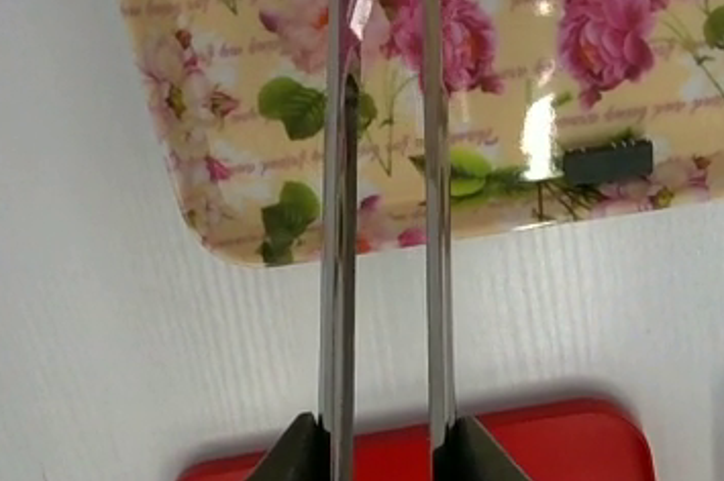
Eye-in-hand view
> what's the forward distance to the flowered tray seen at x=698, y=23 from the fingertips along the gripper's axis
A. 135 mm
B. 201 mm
A.
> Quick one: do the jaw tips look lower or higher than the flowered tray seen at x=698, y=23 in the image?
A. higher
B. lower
B.
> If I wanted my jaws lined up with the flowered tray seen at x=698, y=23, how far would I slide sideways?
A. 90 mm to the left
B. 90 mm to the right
B.
